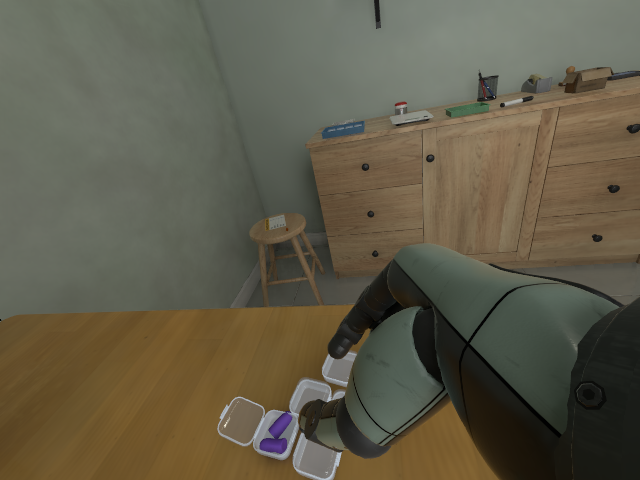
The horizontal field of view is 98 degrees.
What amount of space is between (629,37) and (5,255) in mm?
2381

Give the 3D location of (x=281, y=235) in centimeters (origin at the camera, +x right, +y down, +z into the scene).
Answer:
(-17.9, -2.1, 130.1)

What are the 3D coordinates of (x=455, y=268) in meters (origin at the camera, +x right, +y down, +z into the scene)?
(0.043, 0.009, 0.089)

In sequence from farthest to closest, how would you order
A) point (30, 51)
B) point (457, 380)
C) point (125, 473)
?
point (30, 51) > point (125, 473) > point (457, 380)

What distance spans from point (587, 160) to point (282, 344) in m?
1.441

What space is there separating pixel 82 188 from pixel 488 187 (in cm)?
150.7

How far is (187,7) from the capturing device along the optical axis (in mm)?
1341

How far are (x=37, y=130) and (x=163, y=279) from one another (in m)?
0.567

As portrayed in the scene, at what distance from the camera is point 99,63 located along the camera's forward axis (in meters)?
0.884

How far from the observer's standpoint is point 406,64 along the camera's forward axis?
4.706ft

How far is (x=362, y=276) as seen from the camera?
5.394 feet

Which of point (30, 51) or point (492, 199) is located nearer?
point (30, 51)

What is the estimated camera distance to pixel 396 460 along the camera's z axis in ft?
0.741

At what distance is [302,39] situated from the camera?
1.451 meters

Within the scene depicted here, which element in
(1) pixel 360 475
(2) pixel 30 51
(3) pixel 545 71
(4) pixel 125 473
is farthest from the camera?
(3) pixel 545 71

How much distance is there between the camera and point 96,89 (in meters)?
0.867

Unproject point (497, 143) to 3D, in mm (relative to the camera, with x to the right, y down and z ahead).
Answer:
(734, -399, 1155)

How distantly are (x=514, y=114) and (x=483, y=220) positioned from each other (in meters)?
0.465

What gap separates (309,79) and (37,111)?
3.927 ft

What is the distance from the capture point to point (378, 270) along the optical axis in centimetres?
160.4

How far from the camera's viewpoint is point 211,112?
4.799ft

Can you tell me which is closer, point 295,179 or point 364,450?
point 364,450

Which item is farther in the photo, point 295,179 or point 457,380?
point 295,179
